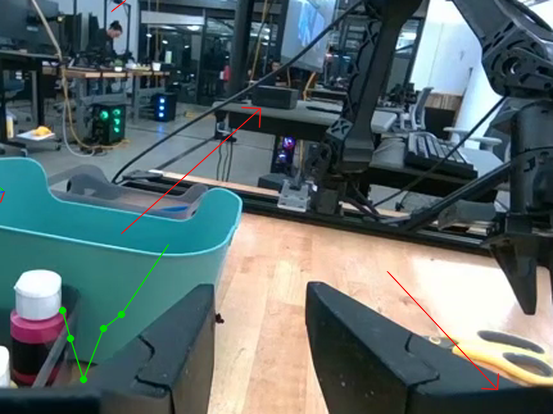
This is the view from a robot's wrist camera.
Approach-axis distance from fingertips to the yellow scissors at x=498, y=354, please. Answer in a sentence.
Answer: The approach-axis offset between the TCP and the yellow scissors at x=498, y=354 is 9.6 inches.
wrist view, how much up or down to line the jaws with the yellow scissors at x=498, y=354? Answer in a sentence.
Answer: The gripper's vertical error to the yellow scissors at x=498, y=354, expressed in its own frame, is 8.1 inches down.
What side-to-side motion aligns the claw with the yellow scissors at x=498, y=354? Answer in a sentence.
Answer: To line the gripper up with the yellow scissors at x=498, y=354, it needs to move 10.5 inches right.
